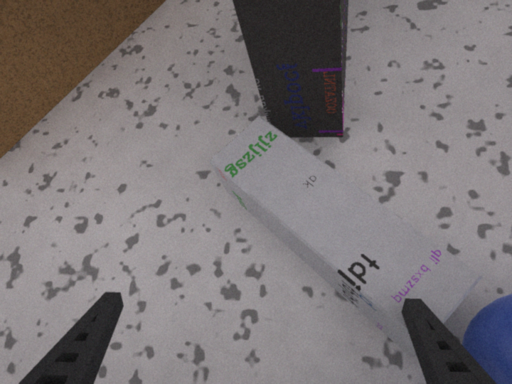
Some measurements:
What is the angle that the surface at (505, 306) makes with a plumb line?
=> 28°.
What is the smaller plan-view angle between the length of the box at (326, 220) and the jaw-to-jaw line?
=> 45°.
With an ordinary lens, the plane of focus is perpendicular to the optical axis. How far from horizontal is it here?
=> 30°.
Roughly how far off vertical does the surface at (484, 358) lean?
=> 27°.
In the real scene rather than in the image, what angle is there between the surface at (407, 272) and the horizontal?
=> 0°.
